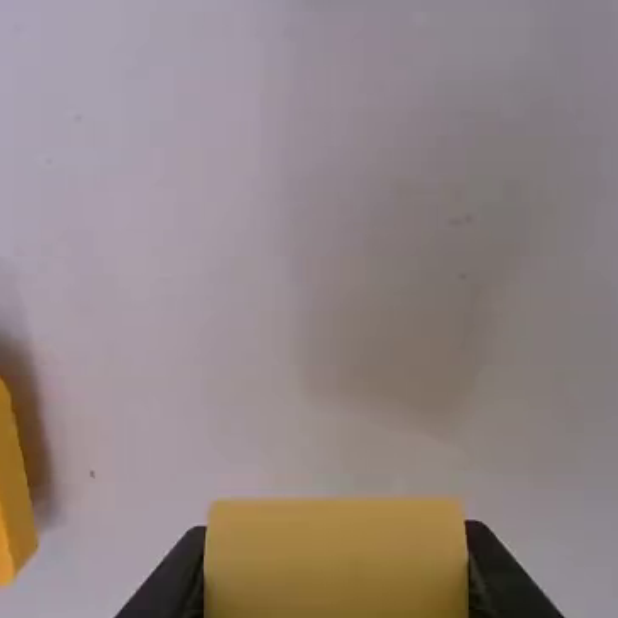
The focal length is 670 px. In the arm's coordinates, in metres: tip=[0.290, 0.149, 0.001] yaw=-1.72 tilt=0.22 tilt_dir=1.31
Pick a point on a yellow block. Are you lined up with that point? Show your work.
Yellow block: at (337, 606)
Spot straight below the gripper: (346, 562)
Error right in the picture ≈ 0.003 m
Error up in the picture ≈ 0.009 m (measured in the arm's xy plane; from this camera angle, the point appears below the landing spot)
Picture right, in the arm's axes = (cos(yaw), sin(yaw)) = (cos(-1.72), sin(-1.72)) = (-0.149, -0.989)
Picture up, in the arm's axes = (-sin(yaw), cos(yaw)) = (0.989, -0.149)
Move = error right × picture right + error up × picture up = 0.003 × (-0.149, -0.989) + 0.009 × (0.989, -0.149) = (0.008, -0.004) m
Target = tip + move = (0.290, 0.149) + (0.008, -0.004) = (0.298, 0.145) m
Length of the move = √(0.008² + (-0.004)²) = 0.009 m
Lined up (within 0.02 m)? 0.009 < 0.02, so yes
